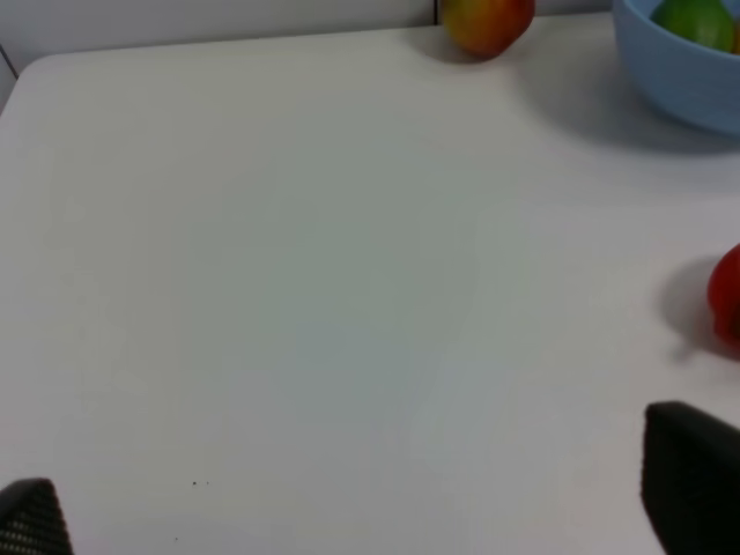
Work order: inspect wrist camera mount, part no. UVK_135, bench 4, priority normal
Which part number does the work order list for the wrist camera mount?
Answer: UVK_135
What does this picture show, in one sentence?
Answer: A mostly empty white tabletop with a few colourful fruit-like objects and part of a blue container along its far and right sides, and dark gripper fingers at the bottom corners.
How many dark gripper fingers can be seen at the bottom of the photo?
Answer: Two dark gripper fingers can be seen.
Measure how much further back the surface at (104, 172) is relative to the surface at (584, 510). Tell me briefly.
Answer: Close to 184 millimetres.
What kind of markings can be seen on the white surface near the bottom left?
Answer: There are a few tiny dark specks.
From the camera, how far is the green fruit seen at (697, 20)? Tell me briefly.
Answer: 490 millimetres, roughly.
